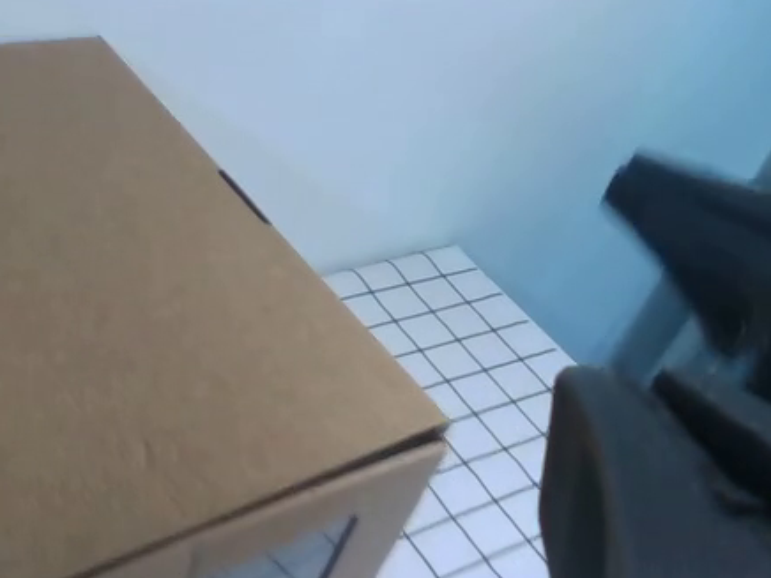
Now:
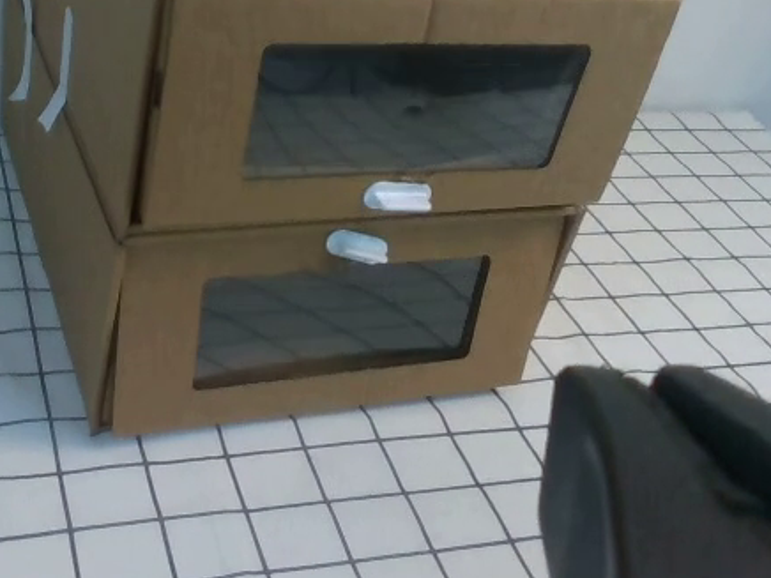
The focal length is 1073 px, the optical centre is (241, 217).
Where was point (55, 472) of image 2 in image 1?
out of view
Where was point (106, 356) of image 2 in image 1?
out of view
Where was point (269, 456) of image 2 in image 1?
out of view
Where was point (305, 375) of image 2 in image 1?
out of view
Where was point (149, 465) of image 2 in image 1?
out of view
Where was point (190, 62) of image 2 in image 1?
out of view
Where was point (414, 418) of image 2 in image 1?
out of view
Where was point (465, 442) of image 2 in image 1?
out of view
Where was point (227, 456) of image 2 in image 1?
out of view
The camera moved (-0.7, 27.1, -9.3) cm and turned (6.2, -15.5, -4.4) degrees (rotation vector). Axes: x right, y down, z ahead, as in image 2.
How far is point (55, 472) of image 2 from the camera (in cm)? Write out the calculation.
Same point in image 1: out of view, so can't triangulate
Depth ≈ 56.4 cm
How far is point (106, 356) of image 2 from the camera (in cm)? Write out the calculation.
Same point in image 1: out of view, so can't triangulate
Depth ≈ 55.0 cm
